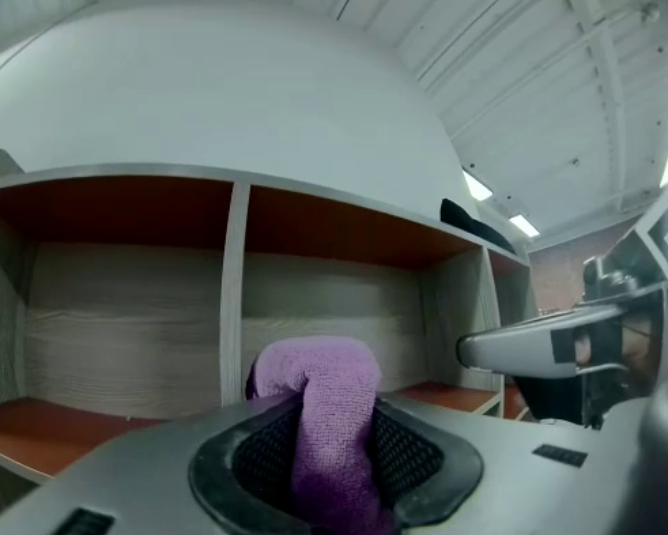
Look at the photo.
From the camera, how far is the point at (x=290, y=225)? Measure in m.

approx. 0.198 metres

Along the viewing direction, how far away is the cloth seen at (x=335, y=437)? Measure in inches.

approx. 3.0 inches

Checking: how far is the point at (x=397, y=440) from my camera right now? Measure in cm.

approx. 6.6 centimetres

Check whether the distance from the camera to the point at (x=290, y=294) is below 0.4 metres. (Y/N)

Y

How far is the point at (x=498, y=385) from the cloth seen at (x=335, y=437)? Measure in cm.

approx. 26.5 centimetres

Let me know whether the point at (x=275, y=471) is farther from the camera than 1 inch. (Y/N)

Y

